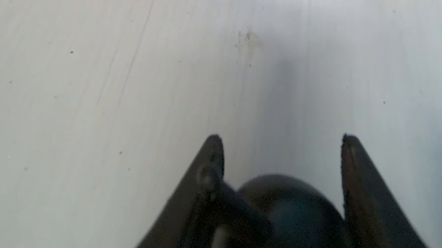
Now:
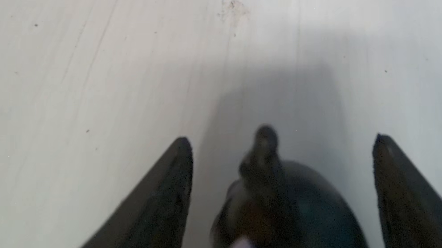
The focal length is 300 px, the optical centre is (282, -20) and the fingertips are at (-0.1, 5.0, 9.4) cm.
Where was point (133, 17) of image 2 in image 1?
[159, 46]
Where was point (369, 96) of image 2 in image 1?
[368, 126]
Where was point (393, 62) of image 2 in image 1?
[391, 94]
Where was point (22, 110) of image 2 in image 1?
[61, 131]
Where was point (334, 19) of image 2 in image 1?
[339, 52]
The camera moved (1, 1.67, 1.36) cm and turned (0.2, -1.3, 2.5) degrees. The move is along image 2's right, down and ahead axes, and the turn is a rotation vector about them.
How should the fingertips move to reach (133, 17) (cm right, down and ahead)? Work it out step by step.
In image 1: (159, 46)
Lens distortion: small
Corrected for the turn = (159, 46) rotated by (-0.2, 1.3, -2.5) degrees = (170, 52)
Disparity in x = 170 - 133 = 37 px
Pixels from centre = 170 - 282 = -112 px
Depth = (focal length * move right - pixels from centre * move ahead) / disparity = (300 * 1 - (-112) * 1.36) / 37 = (300 - (-152.32)) / 37 = 452.32 / 37 = 12.2 cm
Right of the camera = (x - centre x) * depth / focal length = (133 - 282) * 12.2 / 300 = -6.1 cm
Down from the camera = (y - centre y) * depth / focal length = (17 - (-20)) * 12.2 / 300 = 1.5 cm
From the fingertips = (right, down, depth) - fingertips = (-6.1, 1.5, 12.2) - (-0.1, 5.0, 9.4) = (-6.0, -3.5, 2.8) cm
Between the fingers? no
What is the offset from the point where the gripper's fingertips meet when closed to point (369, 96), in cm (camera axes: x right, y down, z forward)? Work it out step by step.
In image 1: (368, 126)
Lens distortion: small, but non-square pixels can throw off triangulation
Depth ~ 12.6 cm
Right of the camera ~ 3.6 cm
Down from the camera ~ 4.6 cm
From the fingertips = (right, down, depth) - fingertips = (3.6, 4.6, 12.6) - (-0.1, 5.0, 9.4) = (3.7, -0.4, 3.2) cm
Between the fingers? no
